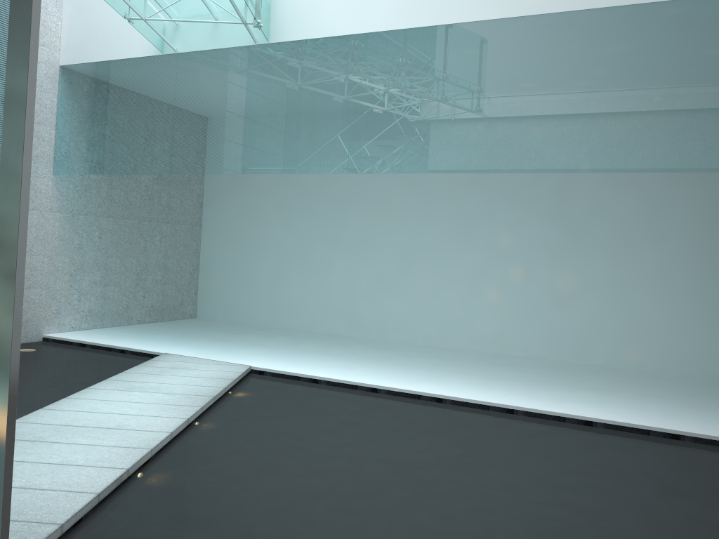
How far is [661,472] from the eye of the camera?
10.3 ft

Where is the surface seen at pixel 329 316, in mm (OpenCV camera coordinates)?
(-353, 808, 7365)

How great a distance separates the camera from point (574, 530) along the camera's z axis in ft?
7.90

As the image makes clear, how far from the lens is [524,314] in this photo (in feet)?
21.1

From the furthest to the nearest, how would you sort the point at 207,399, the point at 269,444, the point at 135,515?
the point at 207,399
the point at 269,444
the point at 135,515

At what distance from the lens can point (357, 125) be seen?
187 inches

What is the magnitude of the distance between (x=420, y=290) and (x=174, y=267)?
3.10 m

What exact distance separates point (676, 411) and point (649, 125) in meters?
1.97

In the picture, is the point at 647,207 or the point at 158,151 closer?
the point at 158,151

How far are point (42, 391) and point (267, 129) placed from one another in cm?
253

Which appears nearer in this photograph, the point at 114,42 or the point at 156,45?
the point at 156,45

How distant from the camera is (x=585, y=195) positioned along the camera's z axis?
20.4ft

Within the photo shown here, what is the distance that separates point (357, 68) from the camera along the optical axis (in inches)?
188

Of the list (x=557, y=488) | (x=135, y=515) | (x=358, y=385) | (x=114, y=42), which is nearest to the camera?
(x=135, y=515)

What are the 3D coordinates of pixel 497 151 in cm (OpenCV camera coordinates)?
(95, -67, 429)

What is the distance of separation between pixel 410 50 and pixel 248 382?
2.77 meters

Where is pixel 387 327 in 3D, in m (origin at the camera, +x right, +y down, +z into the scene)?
(0.32, 0.90, 7.05)

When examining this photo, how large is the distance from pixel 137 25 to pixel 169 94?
2.31ft

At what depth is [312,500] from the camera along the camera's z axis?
256 centimetres

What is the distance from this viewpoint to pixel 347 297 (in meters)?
7.27

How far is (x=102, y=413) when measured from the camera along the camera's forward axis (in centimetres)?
344

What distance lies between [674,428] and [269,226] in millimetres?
5170

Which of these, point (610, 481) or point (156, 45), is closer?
point (610, 481)
